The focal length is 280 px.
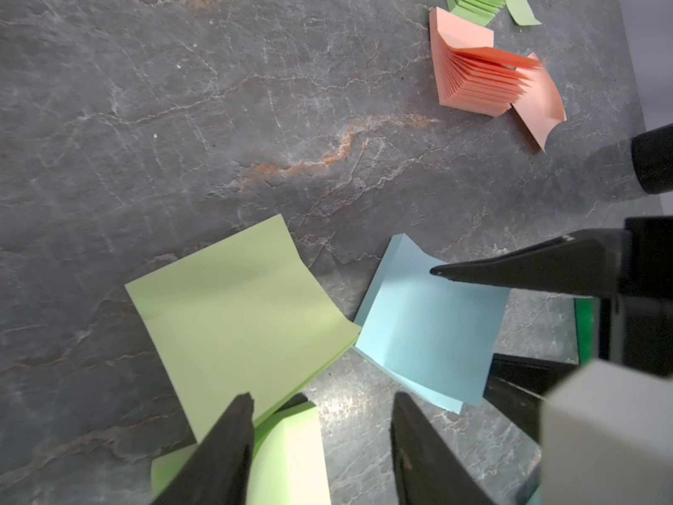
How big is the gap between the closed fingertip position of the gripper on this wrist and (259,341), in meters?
0.041

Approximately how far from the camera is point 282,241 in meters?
0.146

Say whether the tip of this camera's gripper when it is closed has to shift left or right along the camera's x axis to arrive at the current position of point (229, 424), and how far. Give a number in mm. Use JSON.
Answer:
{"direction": "left", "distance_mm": 23}

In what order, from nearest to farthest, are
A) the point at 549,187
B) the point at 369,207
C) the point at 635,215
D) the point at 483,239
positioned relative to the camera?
the point at 369,207 → the point at 483,239 → the point at 549,187 → the point at 635,215

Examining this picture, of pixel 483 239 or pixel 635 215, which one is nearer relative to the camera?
pixel 483 239

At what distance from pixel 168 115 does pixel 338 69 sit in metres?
0.116

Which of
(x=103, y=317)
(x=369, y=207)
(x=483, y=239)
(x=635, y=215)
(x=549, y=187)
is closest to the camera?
(x=103, y=317)

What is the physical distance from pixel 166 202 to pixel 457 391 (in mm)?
159

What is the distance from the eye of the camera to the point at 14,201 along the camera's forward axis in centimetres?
10.4

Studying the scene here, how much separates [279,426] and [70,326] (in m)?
0.099

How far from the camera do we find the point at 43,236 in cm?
10.7

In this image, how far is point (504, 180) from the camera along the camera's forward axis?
275 millimetres

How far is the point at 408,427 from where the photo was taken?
0.264 ft

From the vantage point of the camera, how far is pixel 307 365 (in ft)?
0.410

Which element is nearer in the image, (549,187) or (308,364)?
(308,364)

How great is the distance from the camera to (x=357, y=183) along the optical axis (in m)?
0.189

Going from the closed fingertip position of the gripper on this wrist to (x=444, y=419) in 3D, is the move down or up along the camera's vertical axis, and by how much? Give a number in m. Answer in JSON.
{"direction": "down", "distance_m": 0.058}

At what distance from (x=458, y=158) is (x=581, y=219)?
20.4 cm

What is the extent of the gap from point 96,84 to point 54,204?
55 mm

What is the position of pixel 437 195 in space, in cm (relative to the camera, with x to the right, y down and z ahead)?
(7.7, -4.1, 22.6)

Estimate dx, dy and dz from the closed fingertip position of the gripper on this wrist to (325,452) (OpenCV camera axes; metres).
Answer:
(0.000, 0.053, 0.061)

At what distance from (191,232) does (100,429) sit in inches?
3.34

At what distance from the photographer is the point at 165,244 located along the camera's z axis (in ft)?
0.423

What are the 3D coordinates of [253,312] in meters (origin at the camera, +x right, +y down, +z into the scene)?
(-0.039, 0.026, 0.129)

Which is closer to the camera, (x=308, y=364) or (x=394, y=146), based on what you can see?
(x=308, y=364)

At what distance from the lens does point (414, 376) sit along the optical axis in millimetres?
150

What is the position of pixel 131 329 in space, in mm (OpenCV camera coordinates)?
(-90, 32, 119)
